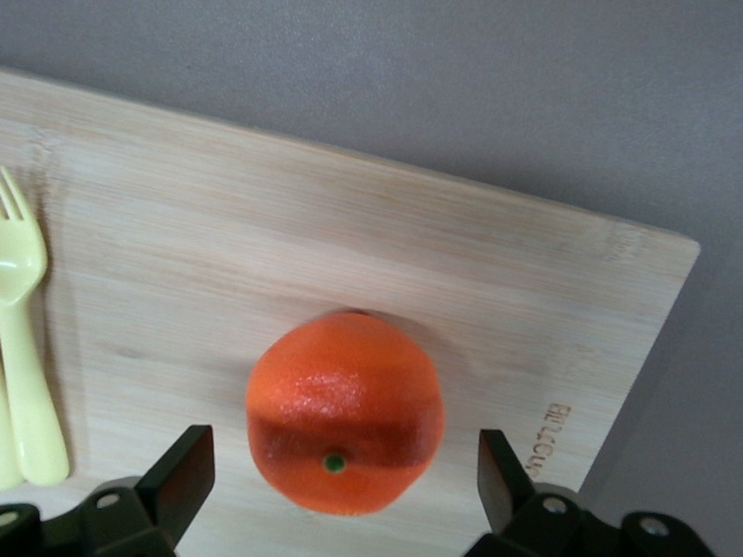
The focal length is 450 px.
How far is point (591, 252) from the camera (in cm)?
17.9
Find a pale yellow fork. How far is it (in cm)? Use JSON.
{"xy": [26, 348], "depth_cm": 19.7}
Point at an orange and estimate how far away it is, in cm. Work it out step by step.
Position in the image: (345, 411)
Edge pixels: (271, 486), (413, 344)
Size in the image = √((413 − 271)² + (486 − 344)²) = 201 px
Actual size ≈ 7.3 cm
Distance from the camera = focal length × actual size ÷ size in the image = 450 × 7.3 ÷ 201 = 16.3 cm
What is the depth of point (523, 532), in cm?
9.7
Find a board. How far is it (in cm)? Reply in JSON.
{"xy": [348, 221], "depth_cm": 17.9}
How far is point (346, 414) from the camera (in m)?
0.149
